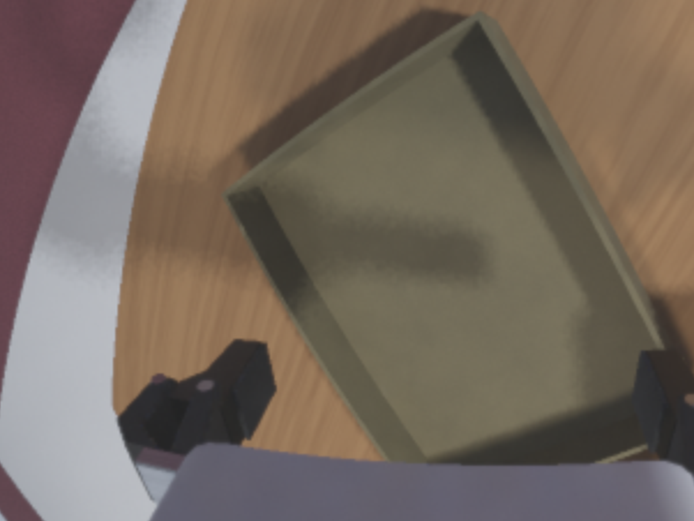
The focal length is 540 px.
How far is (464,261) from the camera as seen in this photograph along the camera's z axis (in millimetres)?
223

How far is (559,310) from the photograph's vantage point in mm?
210

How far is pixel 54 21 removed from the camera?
1.483m

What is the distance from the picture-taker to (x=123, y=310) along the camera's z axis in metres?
0.348

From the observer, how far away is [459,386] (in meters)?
0.242

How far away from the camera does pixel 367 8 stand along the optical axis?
0.214 m

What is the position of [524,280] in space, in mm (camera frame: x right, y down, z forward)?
(72, 9, 213)

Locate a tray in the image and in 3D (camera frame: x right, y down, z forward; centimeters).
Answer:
[455,266], at (4.5, 0.3, 22.6)

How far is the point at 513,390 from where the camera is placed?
231mm

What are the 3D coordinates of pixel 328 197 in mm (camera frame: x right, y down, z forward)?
(-9, -28, 244)

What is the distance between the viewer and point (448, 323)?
23.5 cm
